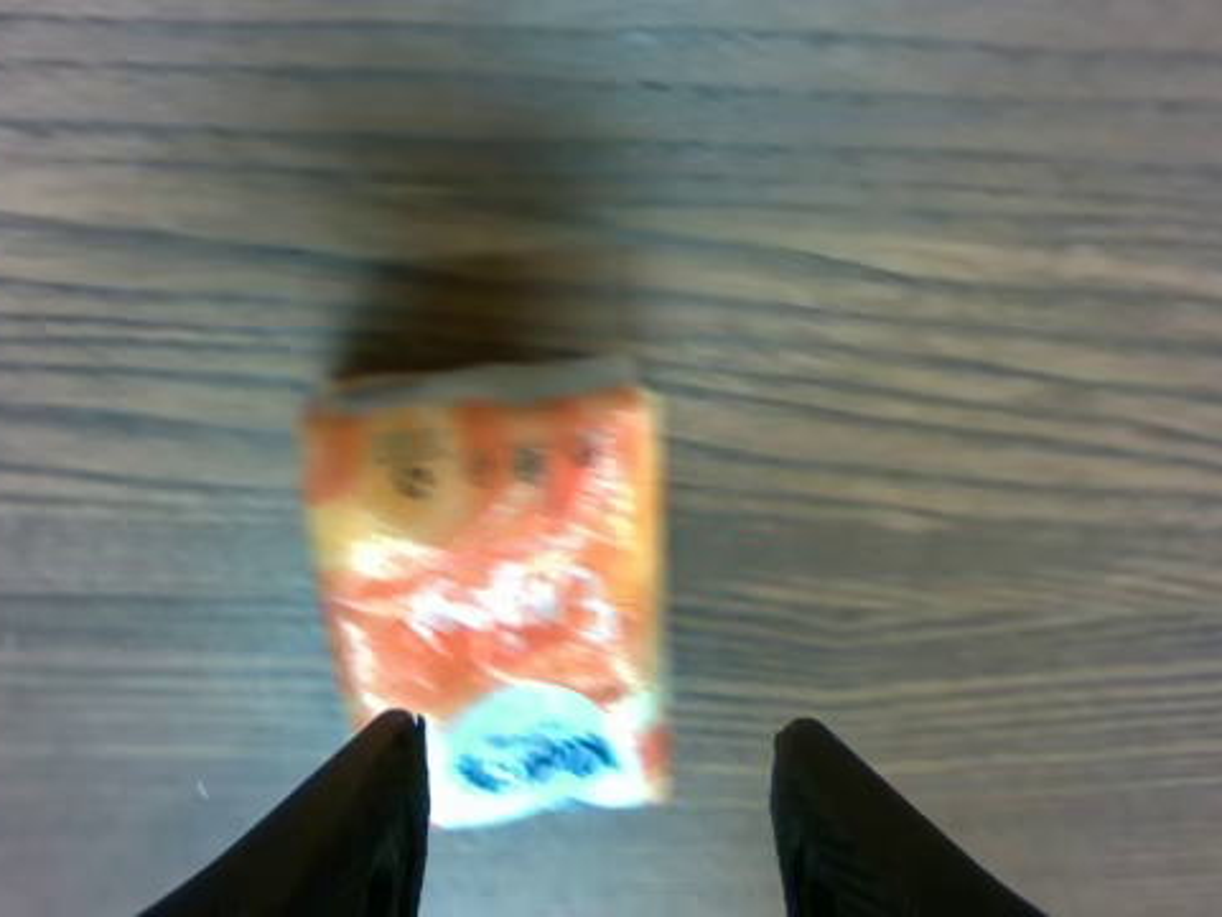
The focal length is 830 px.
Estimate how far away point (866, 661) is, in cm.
17.0
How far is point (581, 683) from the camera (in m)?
0.129
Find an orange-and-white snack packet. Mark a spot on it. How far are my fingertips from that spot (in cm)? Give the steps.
Where the fingertips would meet: at (607, 759), depth ≈ 9.5 cm
Orange-and-white snack packet: at (482, 469), depth ≈ 11.7 cm
Ahead = object depth − fingertip depth = 11.7 − 9.5 = 2.2 cm
Right of the fingertips ≈ -1.8 cm
Down from the fingertips ≈ -3.3 cm
Total distance = √(ahead² + right² + down²) = √(2.2² + (-1.8)² + (-3.3)²) = 4.4 cm
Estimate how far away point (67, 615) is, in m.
0.147
